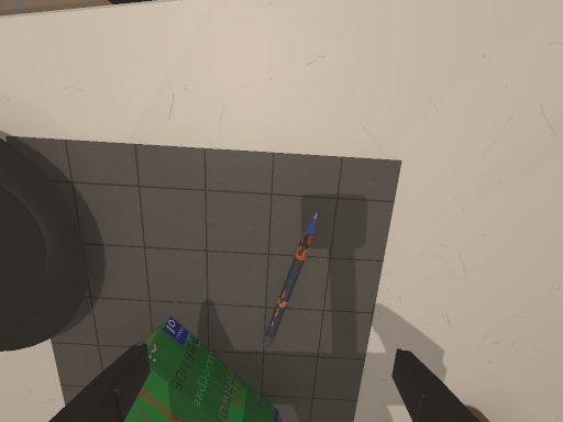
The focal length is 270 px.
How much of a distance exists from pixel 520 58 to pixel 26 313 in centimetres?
35.2

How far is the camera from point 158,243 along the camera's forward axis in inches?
7.27

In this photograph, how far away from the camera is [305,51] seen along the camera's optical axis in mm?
153

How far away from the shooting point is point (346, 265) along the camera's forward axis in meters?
0.19

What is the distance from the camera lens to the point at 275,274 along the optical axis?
191 millimetres

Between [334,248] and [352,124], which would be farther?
[334,248]

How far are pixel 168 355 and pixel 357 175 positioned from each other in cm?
16.9

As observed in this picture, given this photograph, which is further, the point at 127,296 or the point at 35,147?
the point at 127,296

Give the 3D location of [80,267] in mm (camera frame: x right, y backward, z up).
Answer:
(-128, -173, -36)

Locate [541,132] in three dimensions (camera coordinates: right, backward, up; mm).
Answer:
(158, -165, 48)

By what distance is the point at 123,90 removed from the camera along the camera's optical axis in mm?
159

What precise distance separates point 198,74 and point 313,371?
0.747 ft

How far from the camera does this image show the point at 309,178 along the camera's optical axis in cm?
17.1

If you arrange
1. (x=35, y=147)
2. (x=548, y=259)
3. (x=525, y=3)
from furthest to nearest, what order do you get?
(x=548, y=259), (x=35, y=147), (x=525, y=3)

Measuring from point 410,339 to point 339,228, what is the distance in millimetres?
110

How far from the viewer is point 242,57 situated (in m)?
0.15

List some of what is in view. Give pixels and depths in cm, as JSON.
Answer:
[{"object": "pen", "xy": [289, 282], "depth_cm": 18.5}, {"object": "box", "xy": [192, 384], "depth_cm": 17.8}]

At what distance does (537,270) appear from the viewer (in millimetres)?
191
